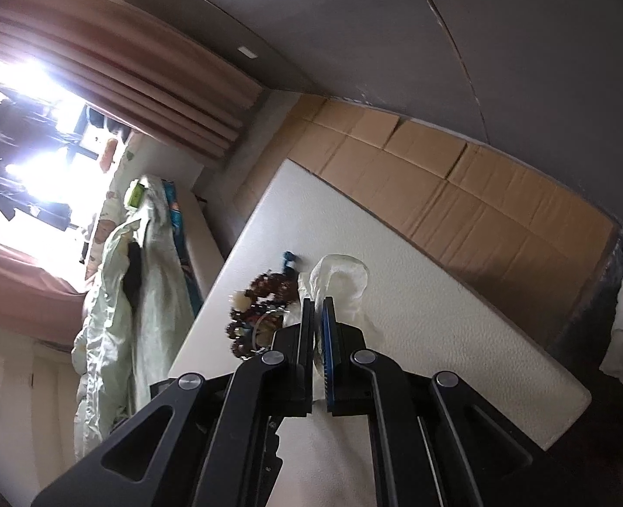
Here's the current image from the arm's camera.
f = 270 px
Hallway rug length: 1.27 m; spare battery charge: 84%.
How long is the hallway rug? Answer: The hallway rug is 1.27 m long.
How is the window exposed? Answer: Overexposed and very bright
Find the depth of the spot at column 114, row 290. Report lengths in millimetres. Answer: Depth: 693 millimeters.
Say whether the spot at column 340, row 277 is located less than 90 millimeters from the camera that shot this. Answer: no
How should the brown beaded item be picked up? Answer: Grip it gently and lift slowly so the beads don't snag or scatter.
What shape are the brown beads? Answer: Small and roundish
